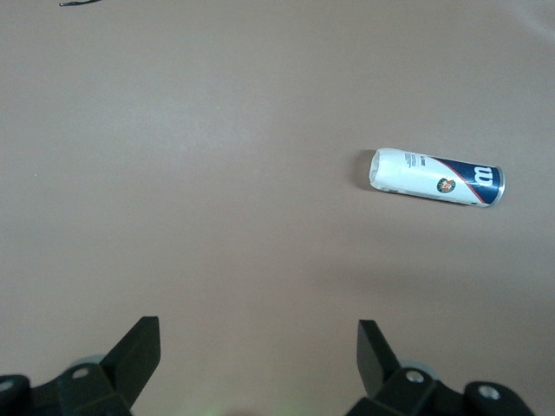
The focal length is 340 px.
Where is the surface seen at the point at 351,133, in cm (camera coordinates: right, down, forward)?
(13.4, -14.7, 62.9)

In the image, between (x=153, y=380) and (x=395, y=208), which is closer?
(x=395, y=208)

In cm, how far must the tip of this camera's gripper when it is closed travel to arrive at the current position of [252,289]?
51.7

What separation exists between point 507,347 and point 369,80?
1.946 ft

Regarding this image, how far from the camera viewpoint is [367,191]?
25.24 inches

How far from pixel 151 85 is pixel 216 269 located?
37.2 centimetres

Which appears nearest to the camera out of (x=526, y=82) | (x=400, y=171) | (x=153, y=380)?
(x=400, y=171)

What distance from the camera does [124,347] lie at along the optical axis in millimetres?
122

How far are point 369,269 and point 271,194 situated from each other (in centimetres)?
24.2

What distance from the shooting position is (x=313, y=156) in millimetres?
636

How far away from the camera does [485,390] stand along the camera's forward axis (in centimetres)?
9.5

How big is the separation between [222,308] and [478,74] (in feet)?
2.158

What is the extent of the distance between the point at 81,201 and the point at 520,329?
35.78 inches

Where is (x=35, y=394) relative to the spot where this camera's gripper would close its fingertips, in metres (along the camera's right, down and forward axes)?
(-0.064, -0.007, -0.063)

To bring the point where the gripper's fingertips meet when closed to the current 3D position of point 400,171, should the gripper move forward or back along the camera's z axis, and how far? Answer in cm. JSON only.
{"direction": "forward", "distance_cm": 40.1}

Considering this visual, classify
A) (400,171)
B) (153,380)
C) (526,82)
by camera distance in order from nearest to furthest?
(400,171)
(526,82)
(153,380)

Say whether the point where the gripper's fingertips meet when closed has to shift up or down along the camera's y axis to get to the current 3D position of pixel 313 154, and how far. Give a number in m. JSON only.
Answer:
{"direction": "up", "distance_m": 0.170}

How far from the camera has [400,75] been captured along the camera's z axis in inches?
24.21

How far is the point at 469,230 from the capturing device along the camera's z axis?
64.6cm

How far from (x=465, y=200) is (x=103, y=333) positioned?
0.746 metres

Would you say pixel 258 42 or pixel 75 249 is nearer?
pixel 258 42

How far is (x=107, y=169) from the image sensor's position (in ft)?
2.130

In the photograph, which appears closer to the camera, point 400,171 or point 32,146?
point 400,171

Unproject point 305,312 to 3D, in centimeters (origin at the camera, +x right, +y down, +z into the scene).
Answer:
(5.1, 20.2, 67.3)

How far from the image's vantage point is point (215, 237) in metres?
0.660

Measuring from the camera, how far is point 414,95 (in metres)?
0.619

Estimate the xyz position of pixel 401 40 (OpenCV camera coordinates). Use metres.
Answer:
(0.220, -0.313, 0.608)
